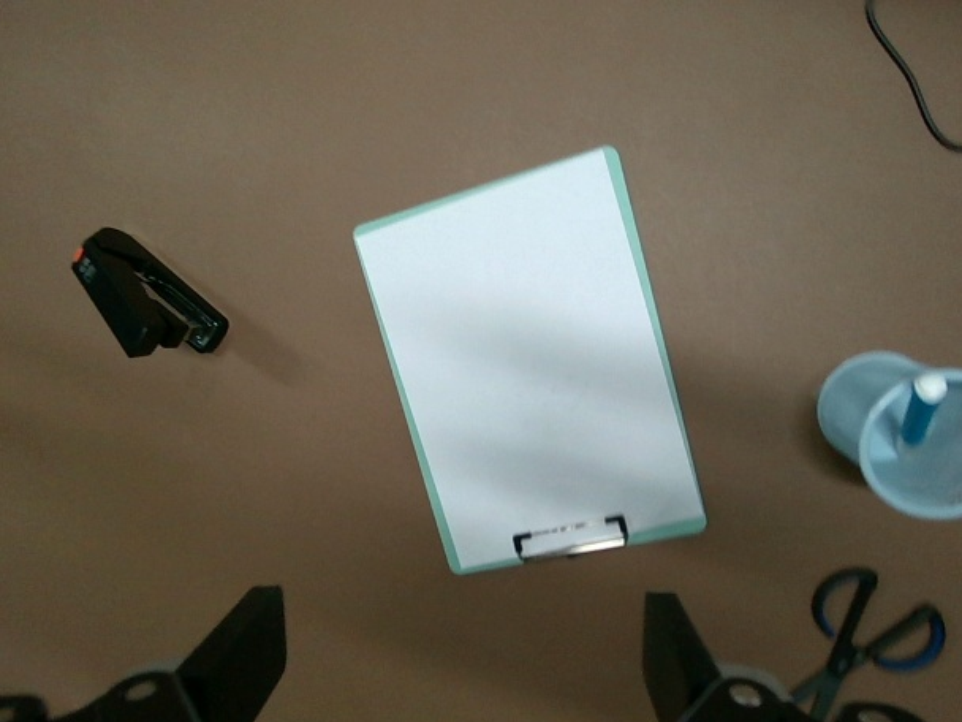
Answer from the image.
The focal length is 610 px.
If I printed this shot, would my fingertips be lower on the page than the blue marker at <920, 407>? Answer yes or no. Yes
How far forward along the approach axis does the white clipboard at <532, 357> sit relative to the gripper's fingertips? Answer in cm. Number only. 33.7
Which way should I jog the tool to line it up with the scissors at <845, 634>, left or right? right
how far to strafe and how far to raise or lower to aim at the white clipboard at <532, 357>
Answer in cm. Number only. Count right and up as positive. +3.2, +4.2
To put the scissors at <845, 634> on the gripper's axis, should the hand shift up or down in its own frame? down
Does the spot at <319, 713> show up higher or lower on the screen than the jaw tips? Lower
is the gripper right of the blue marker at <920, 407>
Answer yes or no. No
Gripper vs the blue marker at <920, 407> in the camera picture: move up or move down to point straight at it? up
